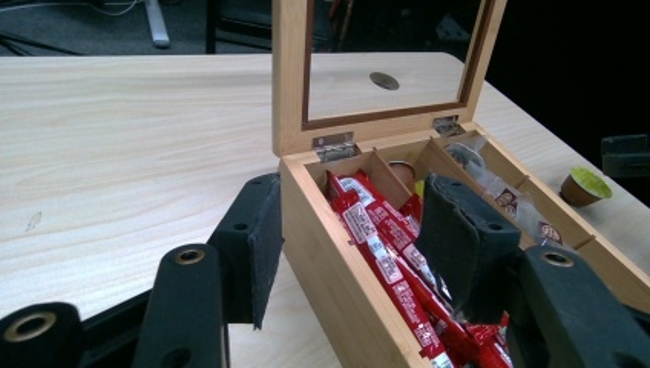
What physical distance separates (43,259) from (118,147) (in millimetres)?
113

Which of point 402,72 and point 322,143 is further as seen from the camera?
point 402,72

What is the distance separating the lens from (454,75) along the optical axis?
0.319 metres

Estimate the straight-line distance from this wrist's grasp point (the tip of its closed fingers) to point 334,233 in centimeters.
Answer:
9.2

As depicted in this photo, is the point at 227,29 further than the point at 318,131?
Yes

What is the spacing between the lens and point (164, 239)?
9.80 inches

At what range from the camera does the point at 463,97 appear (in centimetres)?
33.2

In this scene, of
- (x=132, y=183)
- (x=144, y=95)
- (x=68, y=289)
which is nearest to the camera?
(x=68, y=289)

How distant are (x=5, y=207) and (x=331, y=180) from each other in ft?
0.760

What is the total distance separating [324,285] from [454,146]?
196 millimetres

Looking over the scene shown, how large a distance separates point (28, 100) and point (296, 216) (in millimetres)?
279

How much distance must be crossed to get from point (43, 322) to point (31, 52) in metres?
1.685

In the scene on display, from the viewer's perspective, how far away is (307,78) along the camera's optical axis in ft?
0.723

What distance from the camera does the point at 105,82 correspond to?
347mm

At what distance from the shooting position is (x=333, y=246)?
0.200 metres

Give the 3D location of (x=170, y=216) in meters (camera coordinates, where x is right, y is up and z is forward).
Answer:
(-0.122, -0.026, 0.263)

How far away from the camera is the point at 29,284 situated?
0.675 ft

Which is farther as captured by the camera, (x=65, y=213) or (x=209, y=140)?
(x=209, y=140)

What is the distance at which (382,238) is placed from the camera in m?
0.224

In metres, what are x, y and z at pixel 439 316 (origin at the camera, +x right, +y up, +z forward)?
(0.064, -0.074, 0.185)

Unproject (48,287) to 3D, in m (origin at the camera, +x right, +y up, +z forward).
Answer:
(-0.174, -0.065, 0.207)

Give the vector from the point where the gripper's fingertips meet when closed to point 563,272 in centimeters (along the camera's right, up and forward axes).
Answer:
(3.6, -0.9, -5.1)

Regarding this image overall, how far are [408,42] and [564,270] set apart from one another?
24.8 centimetres

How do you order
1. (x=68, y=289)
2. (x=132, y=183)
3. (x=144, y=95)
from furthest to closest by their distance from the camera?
1. (x=144, y=95)
2. (x=132, y=183)
3. (x=68, y=289)

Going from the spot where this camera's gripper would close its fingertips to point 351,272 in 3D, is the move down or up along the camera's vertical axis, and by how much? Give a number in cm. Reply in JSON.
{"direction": "down", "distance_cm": 4.3}

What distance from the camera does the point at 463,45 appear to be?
1.035ft

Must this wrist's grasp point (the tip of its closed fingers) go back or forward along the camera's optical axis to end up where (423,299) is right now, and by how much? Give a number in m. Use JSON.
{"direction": "forward", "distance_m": 0.077}
